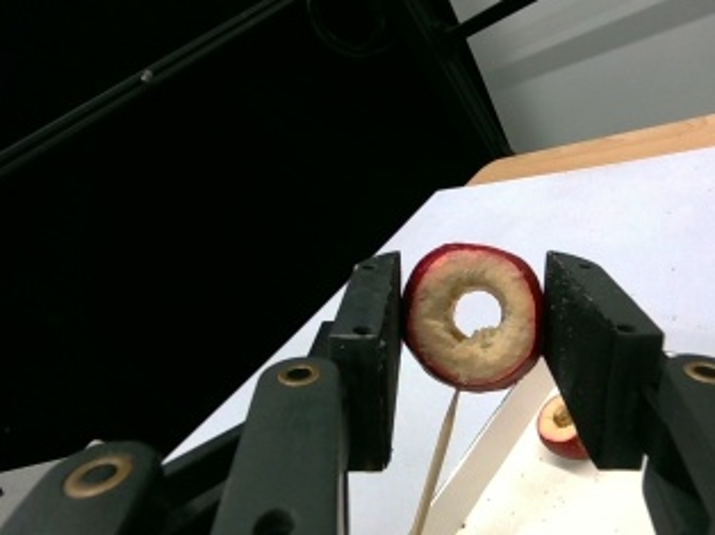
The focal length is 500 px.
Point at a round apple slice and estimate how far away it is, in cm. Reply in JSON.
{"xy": [481, 360], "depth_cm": 8.1}
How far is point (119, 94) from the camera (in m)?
0.977
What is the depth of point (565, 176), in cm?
46.9
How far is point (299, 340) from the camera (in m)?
0.502
